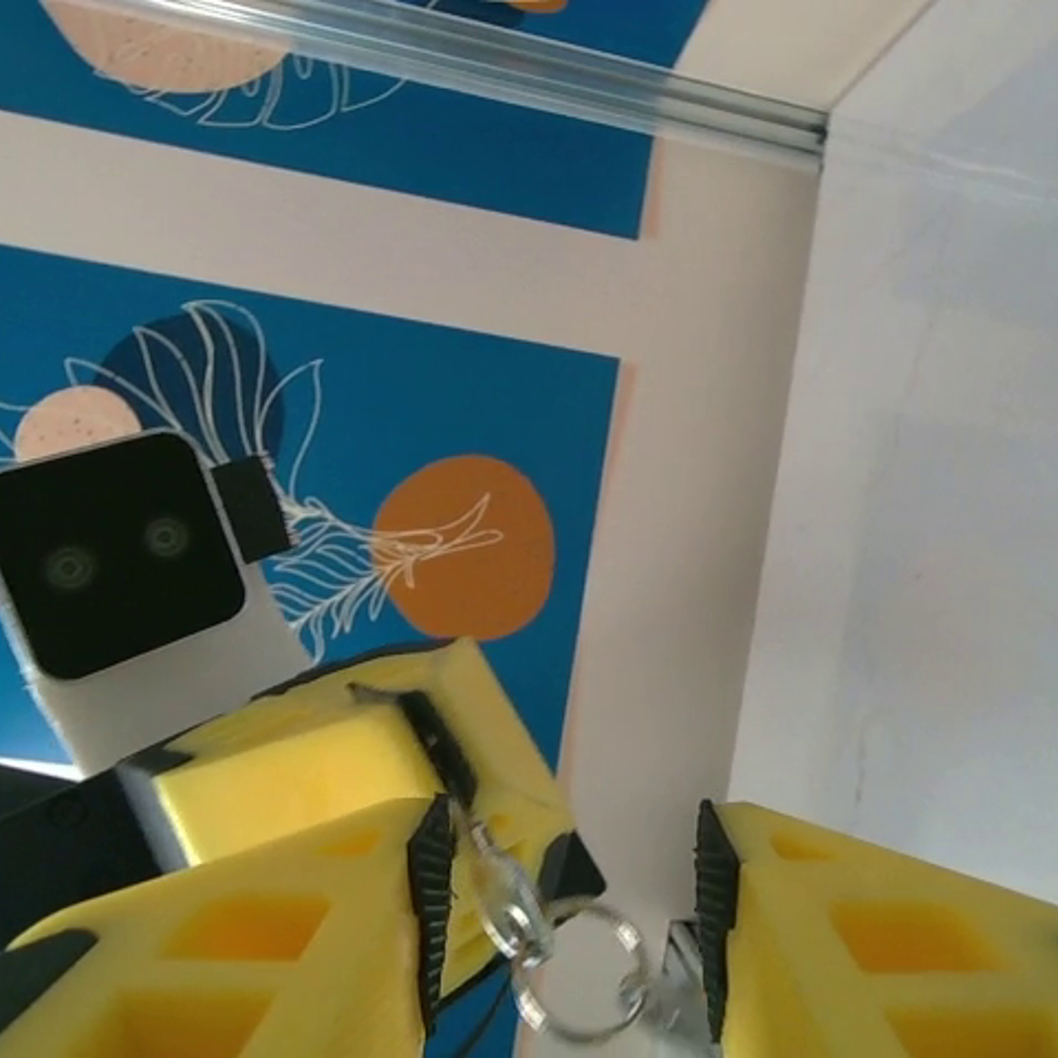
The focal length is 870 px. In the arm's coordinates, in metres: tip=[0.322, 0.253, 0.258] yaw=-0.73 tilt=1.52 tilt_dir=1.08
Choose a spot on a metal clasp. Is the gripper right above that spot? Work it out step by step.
Metal clasp: at (501, 882)
Going straight down, the gripper lands: right of the picture
Gap right in the picture: about -0.027 m
Gap up in the picture: about 0.008 m
Picture right, in the arm's axes = (cos(yaw), sin(yaw)) = (cos(-0.73), sin(-0.73)) = (0.745, -0.667)
Picture up, in the arm's axes = (-sin(yaw), cos(yaw)) = (0.667, 0.745)
Move = gap right * picture right + gap up * picture up = -0.027 * (0.745, -0.667) + 0.008 * (0.667, 0.745) = (-0.015, 0.024) m
Target = tip + move = (0.322, 0.253) + (-0.015, 0.024) = (0.307, 0.277) m
Distance to move = sqrt((-0.015)^2 + 0.024^2) = 0.028 m
Lined up (within 0.02 m)? 0.028 >= 0.02, so no
